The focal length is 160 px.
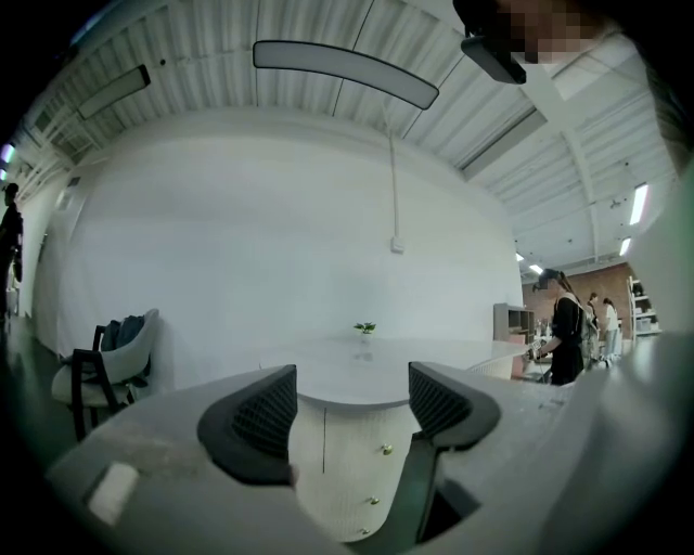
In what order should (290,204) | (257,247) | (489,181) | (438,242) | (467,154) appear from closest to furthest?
1. (257,247)
2. (290,204)
3. (438,242)
4. (467,154)
5. (489,181)

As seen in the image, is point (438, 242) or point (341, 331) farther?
point (438, 242)

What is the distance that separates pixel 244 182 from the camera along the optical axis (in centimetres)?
75.5

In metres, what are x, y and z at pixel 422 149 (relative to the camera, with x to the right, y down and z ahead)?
(0.701, -1.334, 1.306)

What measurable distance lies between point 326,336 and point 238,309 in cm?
43.9

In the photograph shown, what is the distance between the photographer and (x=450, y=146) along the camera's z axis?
3.941 ft

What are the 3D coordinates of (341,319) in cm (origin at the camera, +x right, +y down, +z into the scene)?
(-5.7, 18.9, 79.8)

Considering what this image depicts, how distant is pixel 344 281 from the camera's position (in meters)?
0.84

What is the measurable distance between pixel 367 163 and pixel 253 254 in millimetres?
992

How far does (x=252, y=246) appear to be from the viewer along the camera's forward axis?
28.53 inches

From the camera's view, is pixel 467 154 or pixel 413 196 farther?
pixel 467 154

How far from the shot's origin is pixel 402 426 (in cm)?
28.0

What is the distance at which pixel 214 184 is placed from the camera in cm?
69.6

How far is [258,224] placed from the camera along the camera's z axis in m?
0.75

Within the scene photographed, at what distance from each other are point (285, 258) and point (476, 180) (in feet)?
6.97

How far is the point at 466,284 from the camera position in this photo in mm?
1130

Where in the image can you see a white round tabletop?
(358, 369)

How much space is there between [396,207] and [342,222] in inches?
16.52
